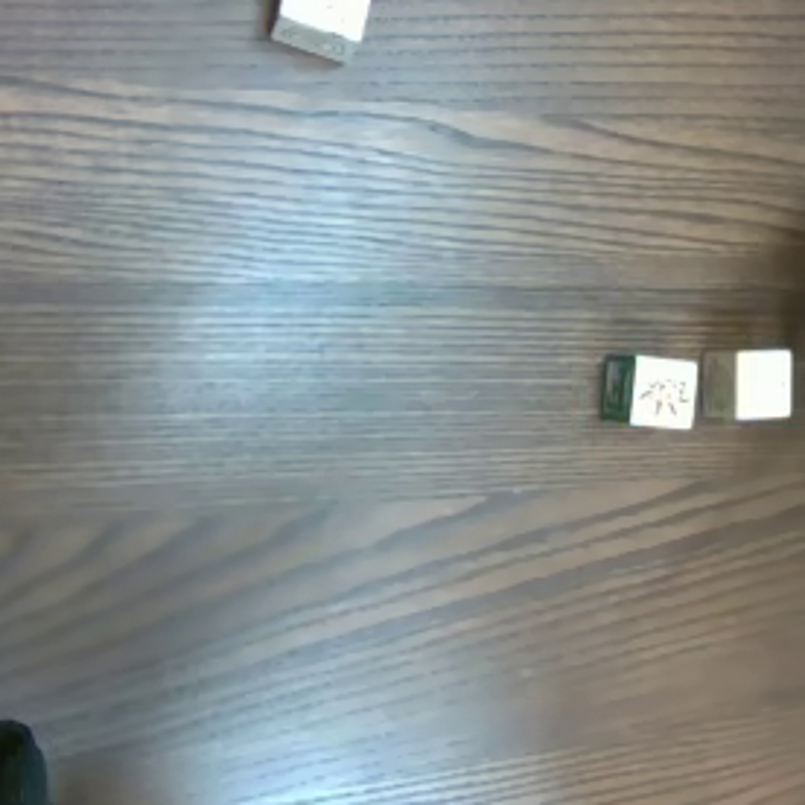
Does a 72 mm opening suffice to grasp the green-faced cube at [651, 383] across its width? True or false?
True
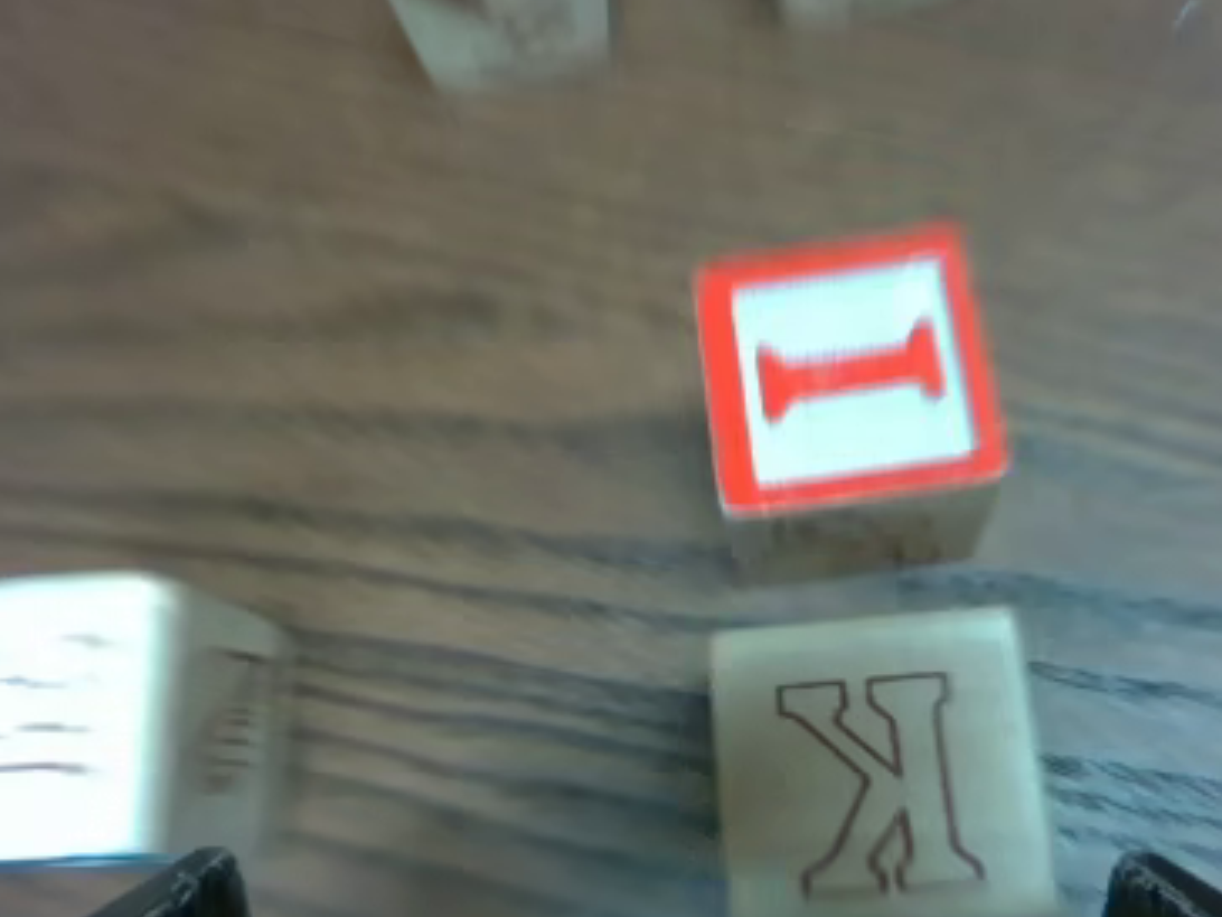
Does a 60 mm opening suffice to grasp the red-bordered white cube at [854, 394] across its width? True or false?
True
